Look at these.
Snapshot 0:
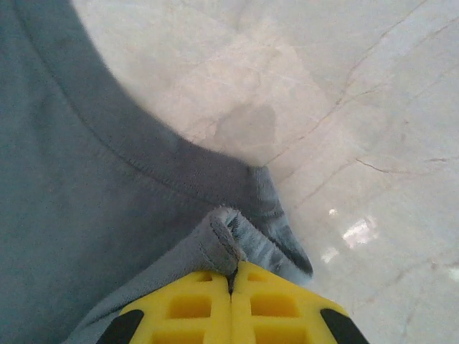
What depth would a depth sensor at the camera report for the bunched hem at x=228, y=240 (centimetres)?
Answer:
8.9 cm
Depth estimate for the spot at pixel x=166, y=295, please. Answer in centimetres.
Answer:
7.0 cm
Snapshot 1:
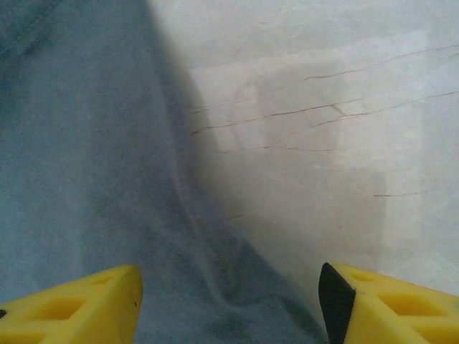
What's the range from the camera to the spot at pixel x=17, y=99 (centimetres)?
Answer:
11.4 cm
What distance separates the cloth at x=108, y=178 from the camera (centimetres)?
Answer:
11.4 cm
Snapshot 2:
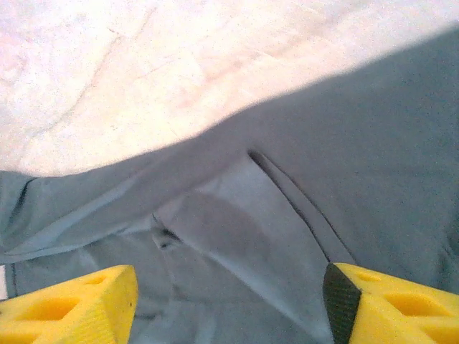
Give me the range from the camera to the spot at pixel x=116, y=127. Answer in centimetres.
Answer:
32.2 cm
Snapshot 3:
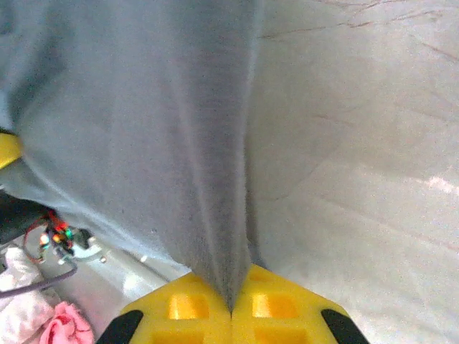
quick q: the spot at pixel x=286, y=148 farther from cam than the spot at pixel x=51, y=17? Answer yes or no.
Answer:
no
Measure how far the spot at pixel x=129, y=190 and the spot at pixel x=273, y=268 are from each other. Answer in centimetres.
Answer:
9.7 cm
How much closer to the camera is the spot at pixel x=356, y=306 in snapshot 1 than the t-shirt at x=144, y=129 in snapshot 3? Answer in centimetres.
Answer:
8.0 cm
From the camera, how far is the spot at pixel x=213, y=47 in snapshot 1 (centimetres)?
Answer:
9.2 cm
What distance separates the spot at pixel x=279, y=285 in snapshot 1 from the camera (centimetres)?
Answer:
10.9 cm
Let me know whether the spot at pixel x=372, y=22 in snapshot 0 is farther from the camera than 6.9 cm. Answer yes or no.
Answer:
yes
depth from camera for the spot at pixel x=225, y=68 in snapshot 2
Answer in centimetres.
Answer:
25.1 cm
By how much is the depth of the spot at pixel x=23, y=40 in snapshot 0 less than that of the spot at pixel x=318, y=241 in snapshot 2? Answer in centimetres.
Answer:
7.8 cm
